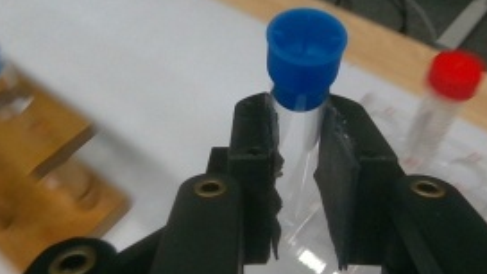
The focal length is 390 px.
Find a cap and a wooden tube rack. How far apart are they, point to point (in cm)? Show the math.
Cap: at (307, 34), depth ≈ 7.1 cm
Wooden tube rack: at (43, 199), depth ≈ 23.9 cm
Difference across the image ≈ 15.7 cm
Depth difference = 23.9 - 7.1 = 16.8 cm
Distance = √(difference across the image² + depth difference²) = √(15.7² + 16.8²) = 23.0 cm
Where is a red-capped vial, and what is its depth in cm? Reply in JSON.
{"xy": [457, 68], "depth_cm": 15.8}
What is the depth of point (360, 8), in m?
1.502
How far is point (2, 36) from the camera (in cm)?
36.9
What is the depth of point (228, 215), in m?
0.061
